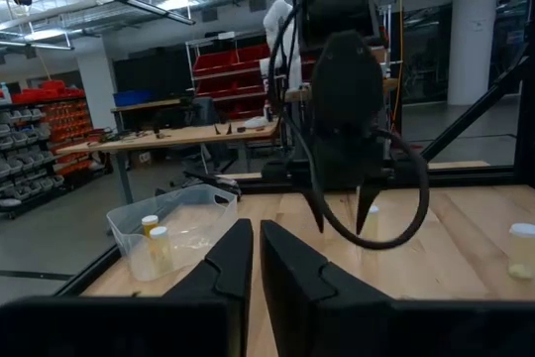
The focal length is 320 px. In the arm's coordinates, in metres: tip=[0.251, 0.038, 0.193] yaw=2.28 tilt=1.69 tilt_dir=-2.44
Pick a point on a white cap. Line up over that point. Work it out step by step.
White cap: pixel (522, 229)
Where the gripper would land: below the picture
Offset right in the picture ≈ 0.311 m
Offset up in the picture ≈ 0.243 m
Picture right, in the arm's axes = (cos(yaw), sin(yaw)) = (cos(2.28), sin(2.28)) = (-0.651, 0.759)
Picture up, in the arm's axes = (-sin(yaw), cos(yaw)) = (-0.759, -0.651)
Move = offset right × picture right + offset up × picture up = 0.311 × (-0.651, 0.759) + 0.243 × (-0.759, -0.651) = (-0.387, 0.078) m
New position = tip + move = (0.251, 0.038) + (-0.387, 0.078) = (-0.136, 0.116) m
Distance to move = √((-0.387)² + 0.078²) = 0.395 m
Lined up already (within 0.02 m)? 0.395 ≥ 0.02, so no
